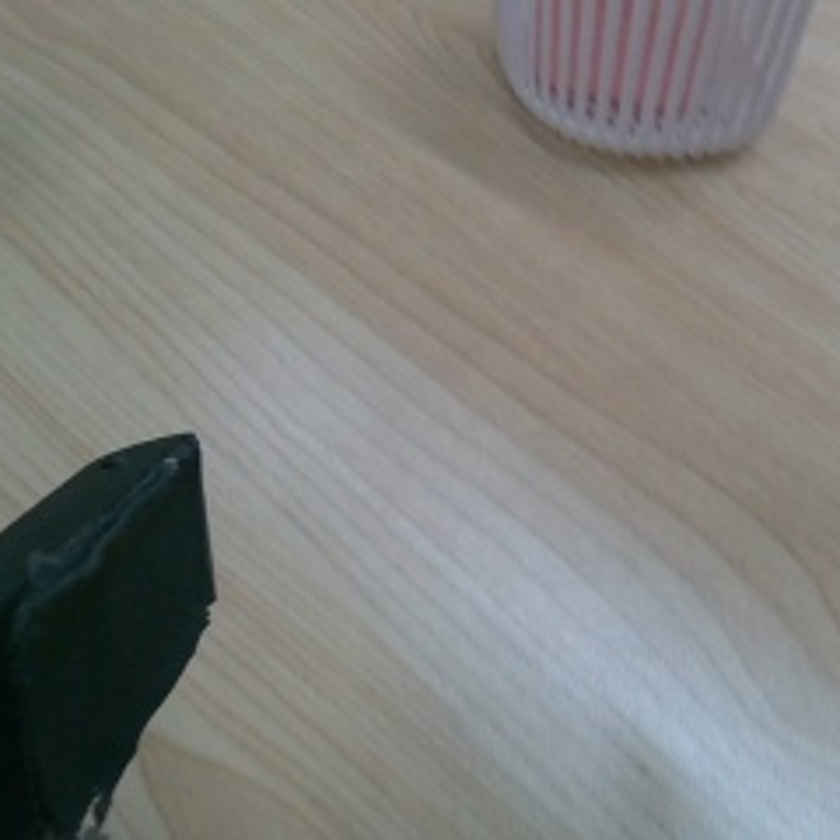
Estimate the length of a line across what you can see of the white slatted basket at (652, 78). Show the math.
Real size ~ 8.8 cm
Edge pixels: (509, 78), (785, 78)
Size in the image = 785 - 509 = 276 px
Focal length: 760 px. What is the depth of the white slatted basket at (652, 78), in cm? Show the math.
Depth = focal length * real size / size in the image = 760 * 8.8 / 276 = 24.2 cm
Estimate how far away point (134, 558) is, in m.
0.07
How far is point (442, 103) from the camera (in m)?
0.28
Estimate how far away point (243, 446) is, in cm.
20.2
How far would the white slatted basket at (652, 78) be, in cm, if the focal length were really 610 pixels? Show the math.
Depth = focal length * real size / size in the image = 610 * 8.8 / 276 = 19.4 cm
